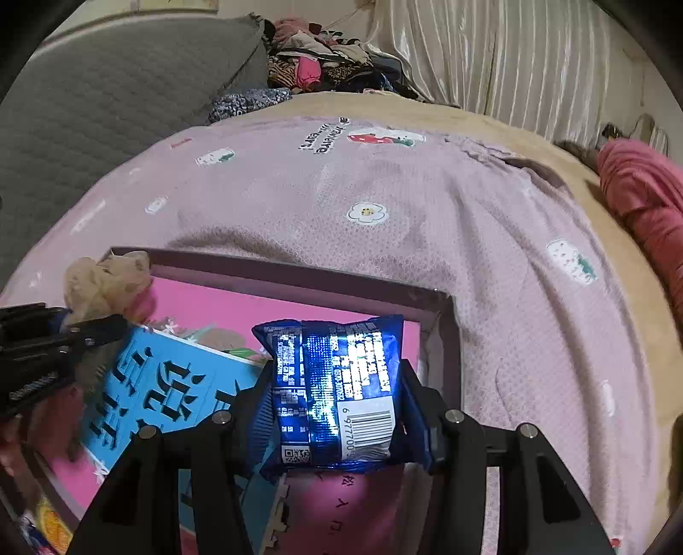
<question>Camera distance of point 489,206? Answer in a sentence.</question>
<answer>Seen from the camera, point 489,206 lies at a depth of 243 millimetres.</answer>
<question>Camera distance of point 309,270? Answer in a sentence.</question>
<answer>Seen from the camera, point 309,270 lies at a depth of 162 millimetres.</answer>
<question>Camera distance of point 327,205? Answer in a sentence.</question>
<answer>Seen from the camera, point 327,205 lies at a depth of 239 millimetres.</answer>
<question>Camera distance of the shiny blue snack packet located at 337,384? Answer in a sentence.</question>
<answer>Seen from the camera, the shiny blue snack packet located at 337,384 lies at a depth of 96 millimetres.</answer>
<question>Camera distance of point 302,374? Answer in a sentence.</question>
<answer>Seen from the camera, point 302,374 lies at a depth of 96 millimetres.</answer>
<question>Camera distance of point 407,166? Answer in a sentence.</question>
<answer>Seen from the camera, point 407,166 lies at a depth of 296 millimetres.</answer>
